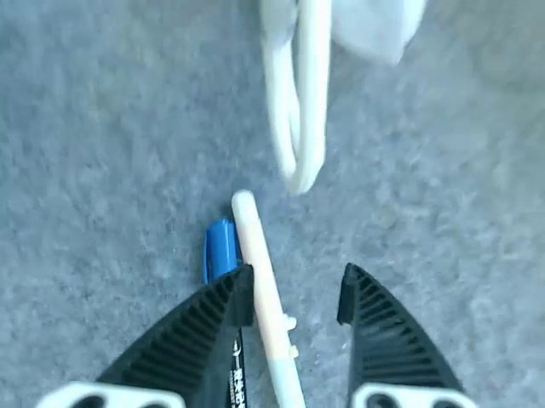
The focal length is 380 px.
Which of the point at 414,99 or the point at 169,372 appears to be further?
the point at 414,99

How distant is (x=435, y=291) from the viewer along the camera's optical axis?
0.200m

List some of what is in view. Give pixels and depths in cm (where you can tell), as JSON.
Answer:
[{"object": "white pen", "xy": [259, 281]}, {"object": "blue-capped pen", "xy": [220, 252], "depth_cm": 17.9}]

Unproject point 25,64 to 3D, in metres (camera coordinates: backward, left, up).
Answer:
(-0.191, 0.127, 0.070)

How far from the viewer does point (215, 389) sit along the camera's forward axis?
8.8 cm

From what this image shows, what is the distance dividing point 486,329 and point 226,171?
158 mm

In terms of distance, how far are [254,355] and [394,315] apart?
3.98 inches

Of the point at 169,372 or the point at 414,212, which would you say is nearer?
the point at 169,372

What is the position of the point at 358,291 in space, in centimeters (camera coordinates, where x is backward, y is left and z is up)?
(-11.2, -2.2, -2.5)

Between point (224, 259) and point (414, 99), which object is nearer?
point (224, 259)

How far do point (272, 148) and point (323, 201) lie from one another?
0.039 metres

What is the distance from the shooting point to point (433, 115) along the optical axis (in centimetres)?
22.0

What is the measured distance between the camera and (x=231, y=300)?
109 millimetres

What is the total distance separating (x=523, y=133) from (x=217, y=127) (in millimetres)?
178

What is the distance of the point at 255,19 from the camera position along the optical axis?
215 millimetres

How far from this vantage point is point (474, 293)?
0.203 meters

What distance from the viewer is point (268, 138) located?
0.202 metres

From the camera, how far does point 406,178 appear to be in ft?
0.686
